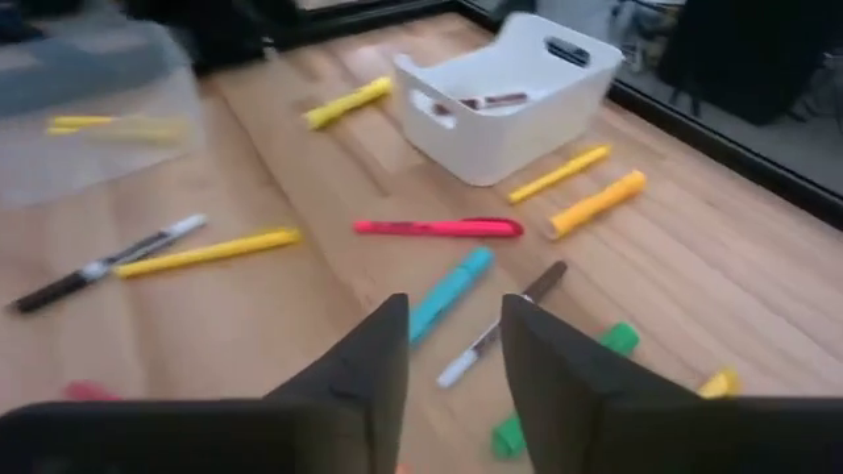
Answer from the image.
What's the left-right separation from the fingertips to the yellow marker @ [598, 153]? Use centimetres. No need to be exact. Say it as you would aloud. right seventeen centimetres
How far does the green marker @ [619, 337] sit from the gripper fingertips? Use centimetres. No need to be exact. Say it as you would aloud. twenty-one centimetres
Is the light blue marker @ [440, 298] on the gripper's line, within 5 centimetres? True or false? false
